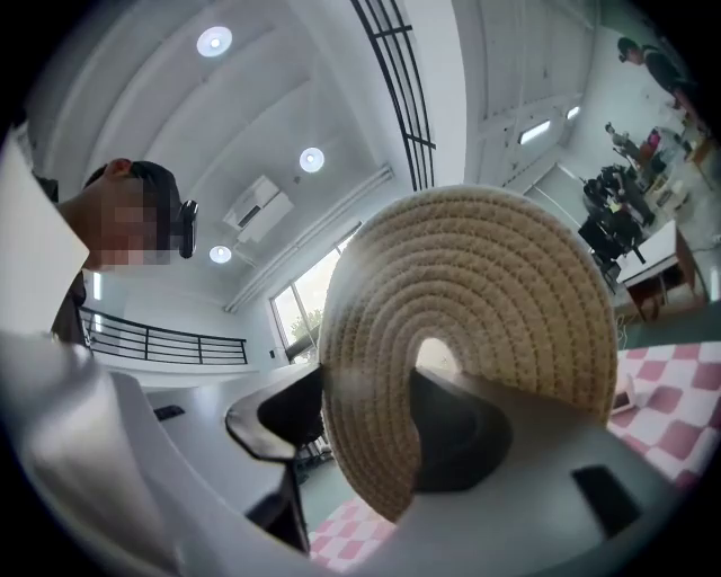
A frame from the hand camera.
Q1. Report the depth value at point (272, 153). No need to be exact.
A1. 3.1 meters

Q2. Compute the depth of point (223, 267) in camera coordinates. No need to be exact.
A2. 4.3 meters

Q3. Determine whether point (214, 287) or point (480, 169) is closer to the camera.
A3. point (480, 169)

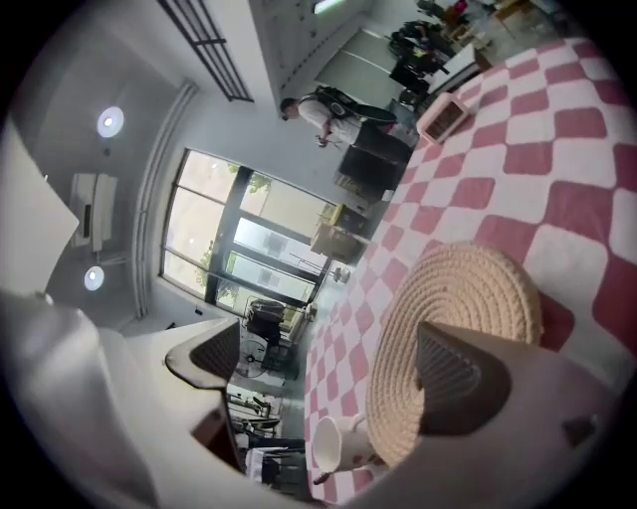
Q4. Report the depth value at point (194, 232). No need to be exact.
A4. 3.0 meters

Q5. Compute the depth of point (216, 233) in camera coordinates. No need to be exact.
A5. 3.0 meters

Q6. Determine whether point (360, 154) or point (423, 241) is closer to the camera.
A6. point (423, 241)

